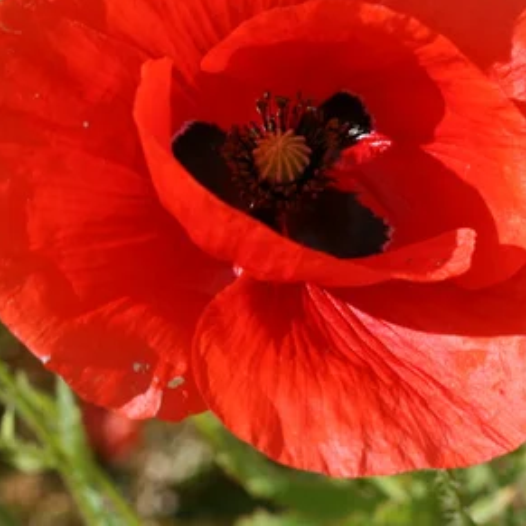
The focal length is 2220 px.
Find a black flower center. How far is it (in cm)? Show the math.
Pixel: (290, 170)
Endpoints: (192, 122), (387, 226)
Span in pixels = √((387 − 192)² + (226 − 122)²) = 221 px
Real span ≈ 2.7 cm
Depth = focal length × real span / span in pixels = 2220 × 2.7 / 221 = 27.1 cm
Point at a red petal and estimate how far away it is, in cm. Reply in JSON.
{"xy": [89, 152], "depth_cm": 23.8}
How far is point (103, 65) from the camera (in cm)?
23.6
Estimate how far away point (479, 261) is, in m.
0.24
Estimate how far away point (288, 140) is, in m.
0.26
